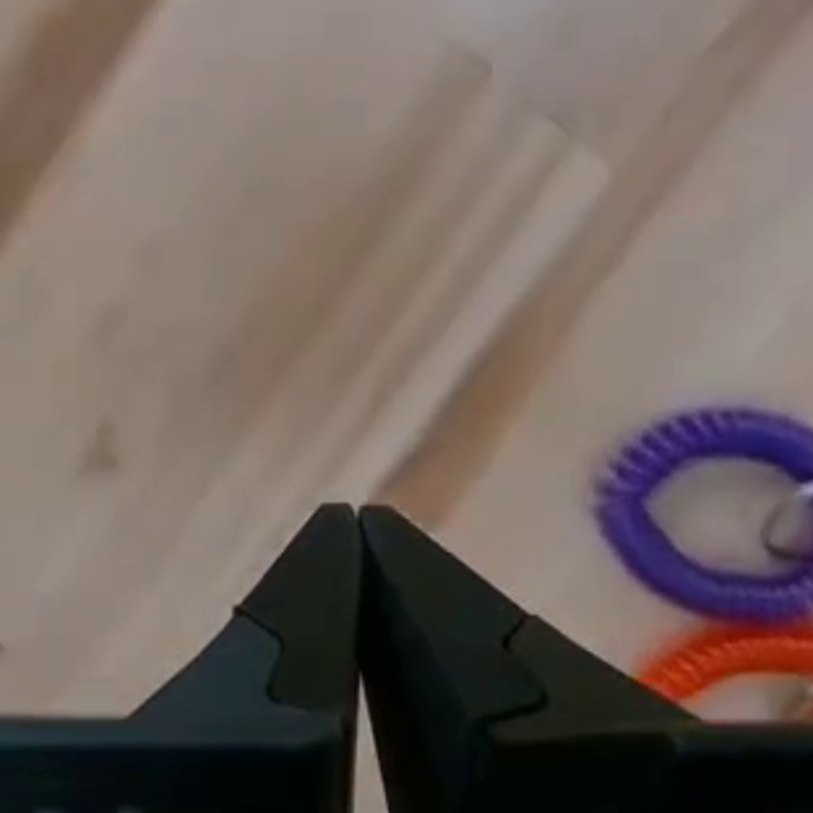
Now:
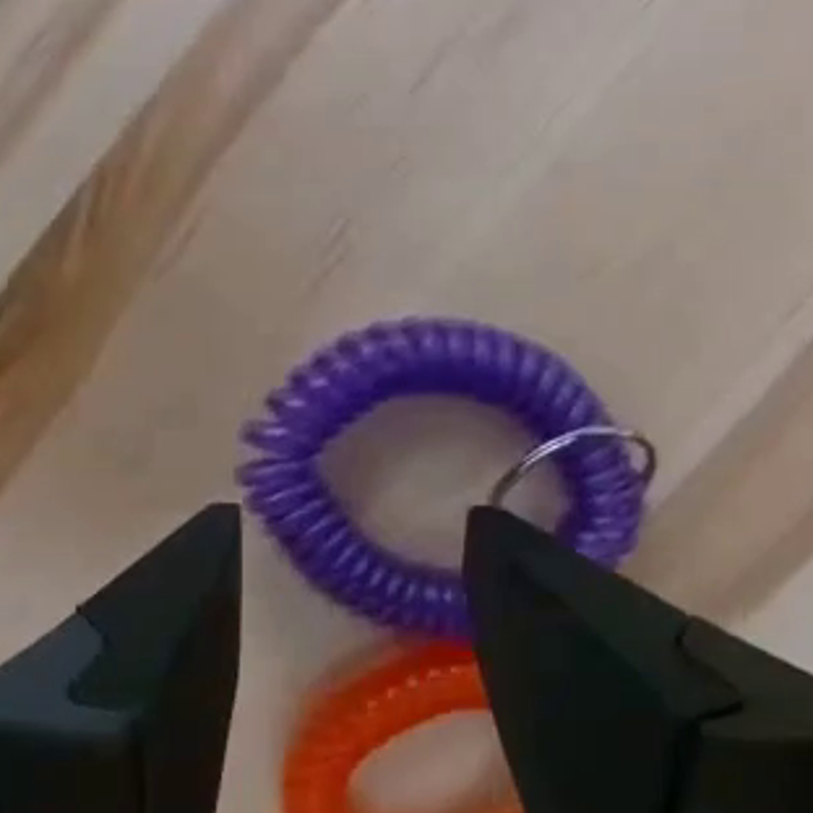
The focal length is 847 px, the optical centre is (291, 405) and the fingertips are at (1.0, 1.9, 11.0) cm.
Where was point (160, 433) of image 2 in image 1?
[538, 491]
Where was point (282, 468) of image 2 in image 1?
[621, 508]
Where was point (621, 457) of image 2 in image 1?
out of view
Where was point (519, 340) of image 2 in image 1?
[784, 418]
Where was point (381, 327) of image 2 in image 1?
[686, 416]
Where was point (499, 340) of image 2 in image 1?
[770, 419]
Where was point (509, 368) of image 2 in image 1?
[778, 437]
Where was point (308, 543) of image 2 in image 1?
[643, 558]
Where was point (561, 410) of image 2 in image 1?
out of view
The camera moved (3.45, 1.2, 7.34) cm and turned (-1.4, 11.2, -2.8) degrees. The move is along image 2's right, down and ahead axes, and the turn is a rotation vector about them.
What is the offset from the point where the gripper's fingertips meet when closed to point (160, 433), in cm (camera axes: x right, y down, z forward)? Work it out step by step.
In image 1: (538, 491)
Lens distortion: small
Corrected for the turn = (538, 491) rotated by (1.4, -11.2, 2.8) degrees = (362, 475)
Disparity in x = 362 - 160 = 202 px
Pixels from centre = 362 - 291 = 71 px
Depth = (focal length * move right - pixels from centre * move ahead) / disparity = (847 * 3.45 - 71 * 7.34) / 202 = (2922.15 - 521.14) / 202 = 2401.01 / 202 = 11.9 cm
Right of the camera = (x - centre x) * depth / focal length = (160 - 291) * 11.9 / 847 = -1.8 cm
Down from the camera = (y - centre y) * depth / focal length = (433 - 405) * 11.9 / 847 = 0.4 cm
Offset = (right, down, depth) - fingertips = (-1.8, 0.4, 11.9) - (1.0, 1.9, 11.0) = (-2.8, -1.5, 0.9) cm
Would closing now pinch that exact spot? maybe
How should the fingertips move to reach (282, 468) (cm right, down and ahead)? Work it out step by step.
In image 1: (621, 508)
Lens distortion: small
Corrected for the turn = (621, 508) rotated by (1.4, -11.2, 2.8) degrees = (437, 493)
Disparity in x = 437 - 282 = 155 px
Pixels from centre = 437 - 291 = 146 px
Depth = (focal length * move right - pixels from centre * move ahead) / disparity = (847 * 3.45 - 146 * 7.34) / 155 = (2922.15 - 1071.64) / 155 = 1850.51 / 155 = 11.9 cm
Right of the camera = (x - centre x) * depth / focal length = (282 - 291) * 11.9 / 847 = -0.1 cm
Down from the camera = (y - centre y) * depth / focal length = (468 - 405) * 11.9 / 847 = 0.9 cm
Offset = (right, down, depth) - fingertips = (-0.1, 0.9, 11.9) - (1.0, 1.9, 11.0) = (-1.1, -1.0, 0.9) cm
Would closing now pinch that exact spot? maybe
